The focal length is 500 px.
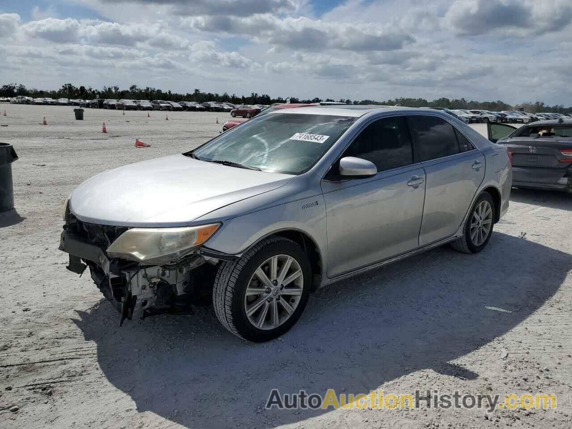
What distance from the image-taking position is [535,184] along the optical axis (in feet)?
29.7

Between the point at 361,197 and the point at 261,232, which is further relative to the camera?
the point at 361,197

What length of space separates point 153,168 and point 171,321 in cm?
139

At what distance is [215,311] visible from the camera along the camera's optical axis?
3.61 metres

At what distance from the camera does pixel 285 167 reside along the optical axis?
4117 millimetres

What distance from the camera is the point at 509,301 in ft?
15.3

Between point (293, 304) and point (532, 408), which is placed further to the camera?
point (293, 304)

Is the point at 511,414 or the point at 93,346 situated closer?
the point at 511,414

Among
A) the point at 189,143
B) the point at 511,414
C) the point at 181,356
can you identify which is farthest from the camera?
the point at 189,143

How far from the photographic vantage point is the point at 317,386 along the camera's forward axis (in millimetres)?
3244

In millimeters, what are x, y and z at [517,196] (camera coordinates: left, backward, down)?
(-4521, -9727, -354)

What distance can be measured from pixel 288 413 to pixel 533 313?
265 cm

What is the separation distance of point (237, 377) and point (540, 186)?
25.3 ft

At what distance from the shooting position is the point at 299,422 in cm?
293

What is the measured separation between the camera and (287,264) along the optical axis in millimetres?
3725

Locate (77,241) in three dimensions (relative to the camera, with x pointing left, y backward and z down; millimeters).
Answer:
(1585, -3773, 208)

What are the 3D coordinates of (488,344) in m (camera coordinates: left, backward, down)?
(-1.57, -3.86, 1.01)

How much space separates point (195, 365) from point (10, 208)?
17.8 ft

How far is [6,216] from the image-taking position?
718 cm

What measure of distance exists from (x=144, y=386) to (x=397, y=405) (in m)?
1.61

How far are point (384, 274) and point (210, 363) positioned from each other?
2398 millimetres

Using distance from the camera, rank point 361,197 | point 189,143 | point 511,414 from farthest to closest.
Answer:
point 189,143, point 361,197, point 511,414

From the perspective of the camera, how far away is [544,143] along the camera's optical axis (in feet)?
29.3
